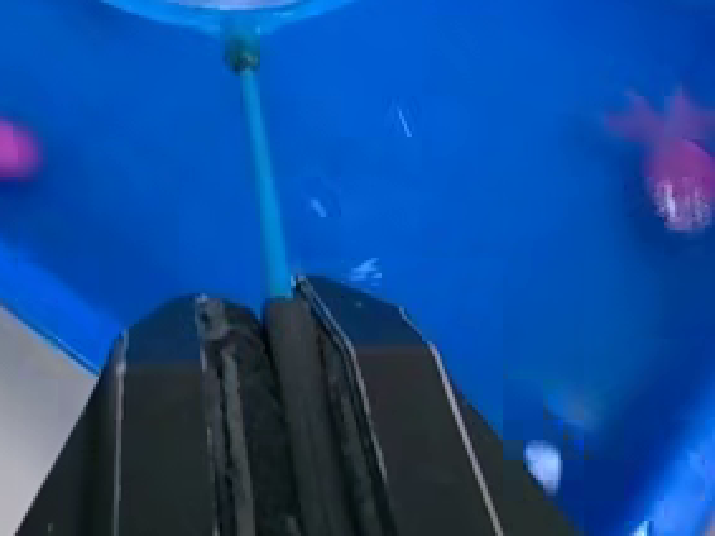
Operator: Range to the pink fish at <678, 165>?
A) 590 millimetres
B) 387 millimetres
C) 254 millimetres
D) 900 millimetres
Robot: C
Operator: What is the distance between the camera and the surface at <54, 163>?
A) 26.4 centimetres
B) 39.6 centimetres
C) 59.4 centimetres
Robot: A
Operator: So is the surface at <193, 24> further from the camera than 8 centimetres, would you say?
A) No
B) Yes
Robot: B
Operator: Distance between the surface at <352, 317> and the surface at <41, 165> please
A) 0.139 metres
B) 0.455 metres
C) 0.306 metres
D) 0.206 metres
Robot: D
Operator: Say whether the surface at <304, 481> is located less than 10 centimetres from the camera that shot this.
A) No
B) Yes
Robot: B
